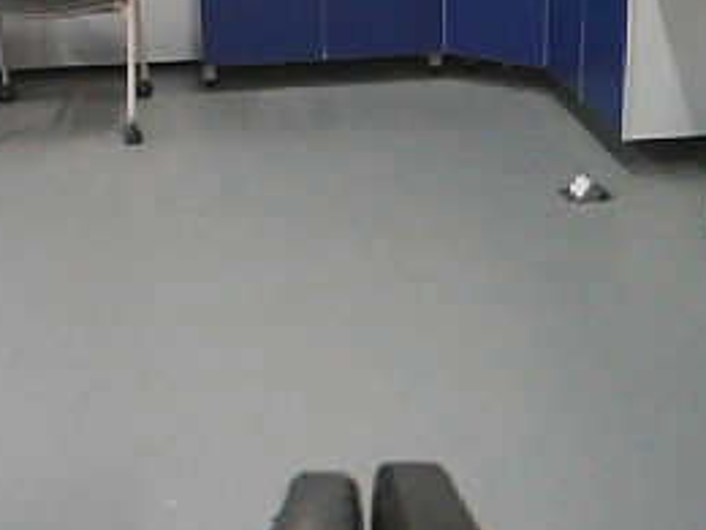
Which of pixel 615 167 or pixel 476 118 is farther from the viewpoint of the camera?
pixel 476 118

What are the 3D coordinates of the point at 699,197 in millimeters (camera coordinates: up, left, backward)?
(163, -825, -3185)

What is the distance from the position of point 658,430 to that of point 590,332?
0.379 m

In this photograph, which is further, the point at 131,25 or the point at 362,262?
the point at 131,25

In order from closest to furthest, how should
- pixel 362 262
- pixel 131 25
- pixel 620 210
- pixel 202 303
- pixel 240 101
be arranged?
1. pixel 202 303
2. pixel 362 262
3. pixel 620 210
4. pixel 131 25
5. pixel 240 101

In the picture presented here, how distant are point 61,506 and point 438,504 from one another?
1.987m

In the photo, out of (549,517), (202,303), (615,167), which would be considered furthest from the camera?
(615,167)

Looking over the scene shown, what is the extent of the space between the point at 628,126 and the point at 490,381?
1.263 meters

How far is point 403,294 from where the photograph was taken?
2.713 m

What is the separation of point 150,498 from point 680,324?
108.0cm

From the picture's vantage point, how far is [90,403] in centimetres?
231.1

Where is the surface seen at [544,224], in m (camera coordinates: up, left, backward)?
(0.094, -0.439, -3.060)

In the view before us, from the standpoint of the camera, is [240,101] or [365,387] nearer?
[365,387]

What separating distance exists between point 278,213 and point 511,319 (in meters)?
0.800

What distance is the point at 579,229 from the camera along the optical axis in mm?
3015

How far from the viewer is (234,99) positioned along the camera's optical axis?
13.744 ft

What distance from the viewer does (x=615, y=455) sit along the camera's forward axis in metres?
2.102

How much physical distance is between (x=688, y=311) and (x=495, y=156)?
105.8 cm

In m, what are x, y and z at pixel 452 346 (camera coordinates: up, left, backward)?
(-0.150, -0.183, -2.475)

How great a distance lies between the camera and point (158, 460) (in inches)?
83.62

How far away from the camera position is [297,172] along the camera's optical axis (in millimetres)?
3469

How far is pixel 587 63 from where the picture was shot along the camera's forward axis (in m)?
3.646

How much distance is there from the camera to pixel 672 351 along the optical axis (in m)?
2.437
